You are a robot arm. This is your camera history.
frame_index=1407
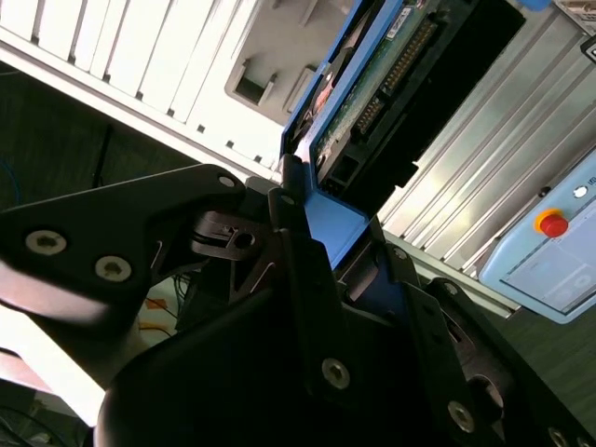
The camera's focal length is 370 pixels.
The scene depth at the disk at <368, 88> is 132 mm.
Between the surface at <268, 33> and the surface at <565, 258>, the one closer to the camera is the surface at <268, 33>.
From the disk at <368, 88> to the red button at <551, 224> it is 441 mm.
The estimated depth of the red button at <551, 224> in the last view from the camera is 457 mm.
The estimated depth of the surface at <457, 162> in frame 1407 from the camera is 481 mm.
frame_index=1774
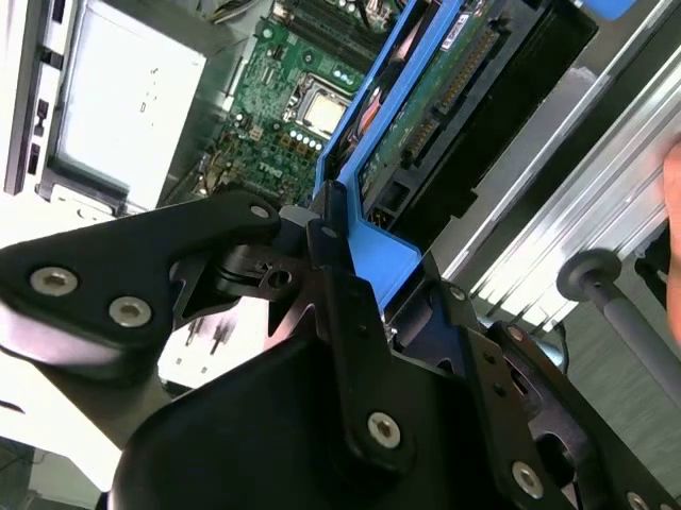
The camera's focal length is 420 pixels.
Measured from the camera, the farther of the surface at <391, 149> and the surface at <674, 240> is the surface at <674, 240>.
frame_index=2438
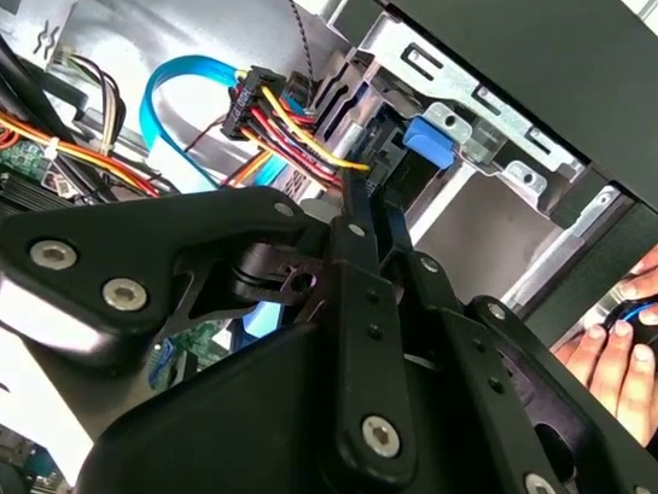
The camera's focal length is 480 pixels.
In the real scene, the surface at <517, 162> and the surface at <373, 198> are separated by 49 mm, point to point.
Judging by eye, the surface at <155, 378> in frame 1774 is 71 mm from the camera.
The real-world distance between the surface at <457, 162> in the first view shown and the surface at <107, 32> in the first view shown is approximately 446 mm.
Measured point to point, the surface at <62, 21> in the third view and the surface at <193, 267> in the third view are 184 mm apart.
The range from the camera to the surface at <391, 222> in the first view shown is 527 mm.
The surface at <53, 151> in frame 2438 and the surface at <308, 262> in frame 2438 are 142 mm apart.
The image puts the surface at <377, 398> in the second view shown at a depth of 70 mm.
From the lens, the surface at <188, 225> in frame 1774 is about 92 mm away.
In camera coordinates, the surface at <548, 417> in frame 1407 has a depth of 86 mm.
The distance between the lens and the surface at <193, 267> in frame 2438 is 93 mm.
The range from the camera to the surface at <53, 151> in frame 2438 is 196 mm.
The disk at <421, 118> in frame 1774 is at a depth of 127 mm.
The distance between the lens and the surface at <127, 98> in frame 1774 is 286 mm.
